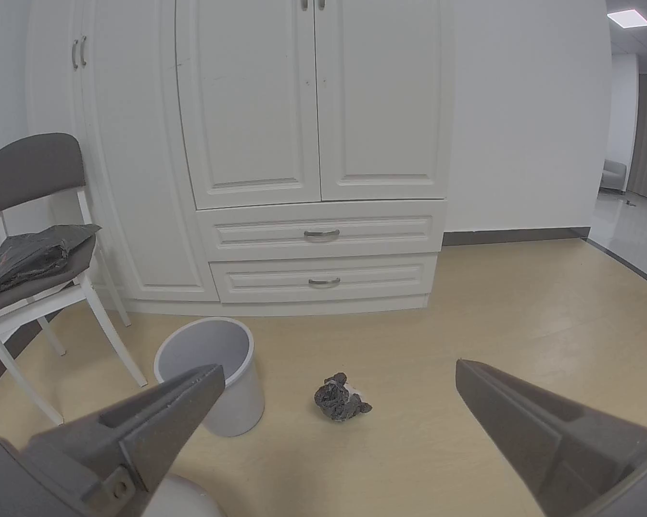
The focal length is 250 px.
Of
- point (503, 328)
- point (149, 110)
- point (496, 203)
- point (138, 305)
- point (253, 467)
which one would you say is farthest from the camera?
point (496, 203)

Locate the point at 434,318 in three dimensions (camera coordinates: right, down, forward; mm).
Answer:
(421, 233, 890)

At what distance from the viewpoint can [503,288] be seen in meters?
1.004

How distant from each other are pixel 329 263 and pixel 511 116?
4.318 feet

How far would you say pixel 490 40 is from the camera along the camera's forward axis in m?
0.849

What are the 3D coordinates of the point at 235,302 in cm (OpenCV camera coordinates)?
(-33.2, 16.8, 91.6)

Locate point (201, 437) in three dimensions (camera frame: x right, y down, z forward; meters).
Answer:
(-0.318, 0.466, 0.528)

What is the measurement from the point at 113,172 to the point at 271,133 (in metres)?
0.576

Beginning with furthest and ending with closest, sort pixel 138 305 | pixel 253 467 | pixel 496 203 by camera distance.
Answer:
1. pixel 496 203
2. pixel 138 305
3. pixel 253 467

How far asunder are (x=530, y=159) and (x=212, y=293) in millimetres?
1831

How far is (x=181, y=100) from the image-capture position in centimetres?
57.5

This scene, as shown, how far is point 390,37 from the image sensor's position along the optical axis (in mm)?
502

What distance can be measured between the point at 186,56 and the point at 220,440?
3.368 ft

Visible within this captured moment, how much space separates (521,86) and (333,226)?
54.26 inches

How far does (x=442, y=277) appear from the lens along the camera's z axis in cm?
112.5

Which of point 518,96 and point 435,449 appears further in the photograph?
point 518,96

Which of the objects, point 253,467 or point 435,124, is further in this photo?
point 435,124

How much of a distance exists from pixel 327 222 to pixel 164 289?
0.697 metres

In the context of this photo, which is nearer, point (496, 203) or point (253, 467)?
point (253, 467)

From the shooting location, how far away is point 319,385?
0.678 m

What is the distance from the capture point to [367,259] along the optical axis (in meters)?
0.819

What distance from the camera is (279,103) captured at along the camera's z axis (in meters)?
0.594

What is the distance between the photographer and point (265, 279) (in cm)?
86.1
